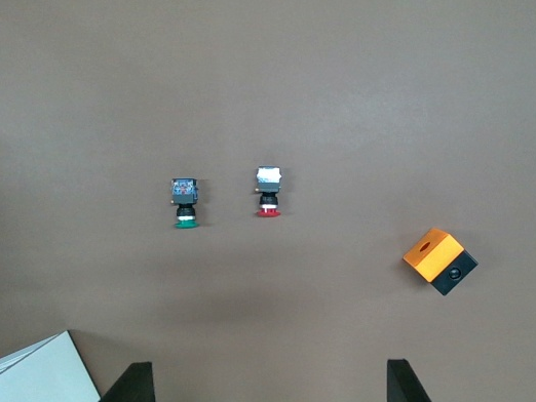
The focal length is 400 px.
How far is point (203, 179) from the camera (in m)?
0.652
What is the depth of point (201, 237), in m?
0.663
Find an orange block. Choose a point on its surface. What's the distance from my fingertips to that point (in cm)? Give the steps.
Where the fingertips would meet: at (270, 367), depth ≈ 16.4 cm
Orange block: at (436, 249), depth ≈ 58.5 cm
Ahead = object depth − fingertip depth = 58.5 − 16.4 = 42.1 cm
Right of the fingertips ≈ 21.7 cm
Down from the fingertips ≈ -2.0 cm
Straight-line distance = √(ahead² + right² + down²) = √(42.1² + 21.7² + (-2.0)²) = 47.4 cm
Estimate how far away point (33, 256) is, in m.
0.671
